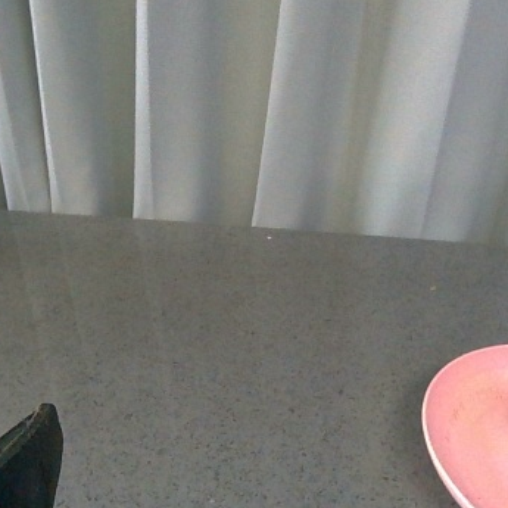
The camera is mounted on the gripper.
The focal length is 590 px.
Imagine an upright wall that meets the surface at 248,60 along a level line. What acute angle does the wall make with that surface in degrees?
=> 2°
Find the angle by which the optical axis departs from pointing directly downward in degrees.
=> 64°
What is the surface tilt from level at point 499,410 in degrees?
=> 1°
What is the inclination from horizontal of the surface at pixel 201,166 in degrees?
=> 84°
